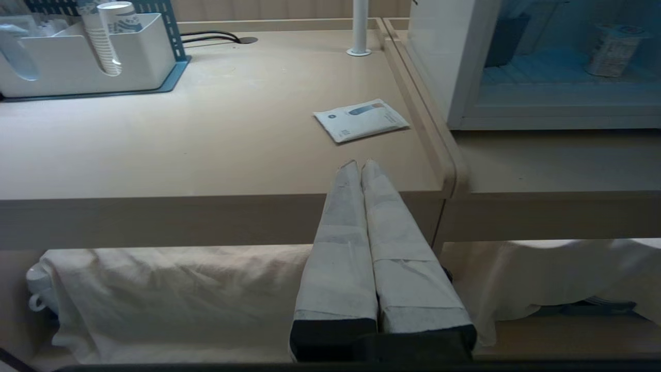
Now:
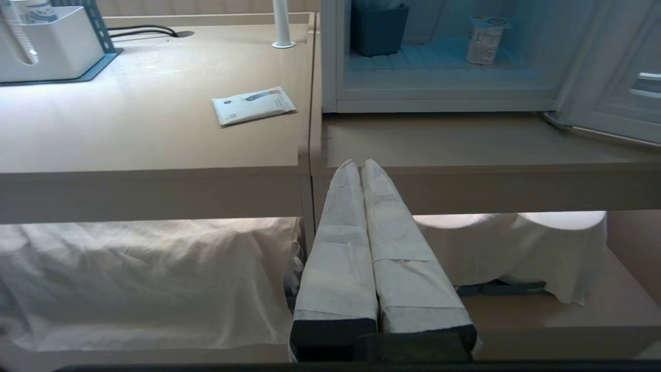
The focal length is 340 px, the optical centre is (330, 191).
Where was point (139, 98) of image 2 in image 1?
[231, 111]
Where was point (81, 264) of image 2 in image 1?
[150, 282]
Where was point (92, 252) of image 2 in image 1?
[162, 270]
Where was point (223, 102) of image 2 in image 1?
[327, 116]
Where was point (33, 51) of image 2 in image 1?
[116, 61]
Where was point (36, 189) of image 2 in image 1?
[150, 215]
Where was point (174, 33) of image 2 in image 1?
[237, 39]
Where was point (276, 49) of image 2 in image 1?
[352, 57]
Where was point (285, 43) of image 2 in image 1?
[361, 51]
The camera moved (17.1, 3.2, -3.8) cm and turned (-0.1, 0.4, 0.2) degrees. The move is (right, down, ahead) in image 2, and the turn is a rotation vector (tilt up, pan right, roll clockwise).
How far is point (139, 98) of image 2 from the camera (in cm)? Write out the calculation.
In image 1: (231, 111)
Lens distortion: small
With the camera's turn undone = (231, 111) rotated by (0.1, -0.4, -0.2) degrees = (228, 111)
Disparity in x = 228 − 139 = 89 px
Pixels from centre = 228 − 330 = -102 px
Depth = (focal length × move right − pixels from centre × move ahead) ÷ disparity = (340 × 17.1 − (-102) × (-3.8)) ÷ 89 = (5814 − 387.6) ÷ 89 = 5426.4 ÷ 89 = 61.0 cm
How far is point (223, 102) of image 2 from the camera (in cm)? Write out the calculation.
In image 1: (327, 116)
Lens distortion: small
With the camera's turn undone = (327, 116) rotated by (0.1, -0.4, -0.2) degrees = (324, 115)
Disparity in x = 324 − 223 = 101 px
Pixels from centre = 324 − 330 = -6 px
Depth = (focal length × move right − pixels from centre × move ahead) ÷ disparity = (340 × 17.1 − (-6) × (-3.8)) ÷ 101 = (5814 − 22.8) ÷ 101 = 5791.2 ÷ 101 = 57.3 cm
